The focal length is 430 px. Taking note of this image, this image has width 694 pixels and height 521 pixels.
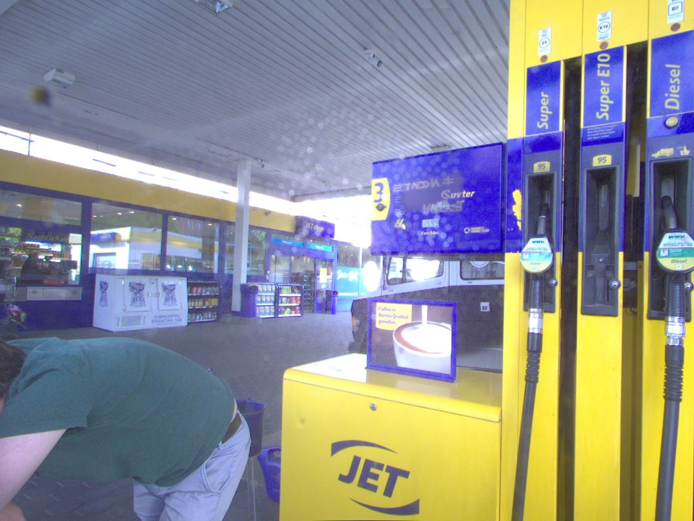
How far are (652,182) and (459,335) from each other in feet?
15.1

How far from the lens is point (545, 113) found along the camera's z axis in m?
1.32

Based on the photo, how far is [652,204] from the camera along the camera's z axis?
104cm

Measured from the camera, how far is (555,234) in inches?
49.0

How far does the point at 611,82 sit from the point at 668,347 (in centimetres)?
418

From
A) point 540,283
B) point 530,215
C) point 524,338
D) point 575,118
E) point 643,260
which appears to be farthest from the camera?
point 524,338

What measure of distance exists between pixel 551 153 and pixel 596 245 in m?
0.33

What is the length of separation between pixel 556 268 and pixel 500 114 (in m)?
0.43

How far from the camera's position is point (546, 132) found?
44.4 inches

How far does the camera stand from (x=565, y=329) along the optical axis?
4706mm

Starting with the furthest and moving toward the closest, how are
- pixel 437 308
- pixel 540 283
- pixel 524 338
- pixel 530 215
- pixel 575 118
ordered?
pixel 437 308 > pixel 524 338 > pixel 530 215 > pixel 540 283 > pixel 575 118

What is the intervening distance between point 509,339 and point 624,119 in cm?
421

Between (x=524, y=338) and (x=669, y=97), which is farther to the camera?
(x=524, y=338)

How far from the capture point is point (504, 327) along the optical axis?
511 cm

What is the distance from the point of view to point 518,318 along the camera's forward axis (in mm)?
4974

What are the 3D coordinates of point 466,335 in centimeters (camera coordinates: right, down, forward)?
(160, 93, 535)

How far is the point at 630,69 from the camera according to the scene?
3.95 ft

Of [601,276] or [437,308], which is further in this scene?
[437,308]

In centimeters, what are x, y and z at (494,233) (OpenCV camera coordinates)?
(44, -7, 120)

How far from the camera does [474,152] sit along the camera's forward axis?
1.25 meters

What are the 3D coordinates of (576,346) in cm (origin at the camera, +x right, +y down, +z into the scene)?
(262, 93, 461)

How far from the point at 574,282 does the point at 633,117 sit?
0.48 meters

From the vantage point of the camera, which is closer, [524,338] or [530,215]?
[530,215]
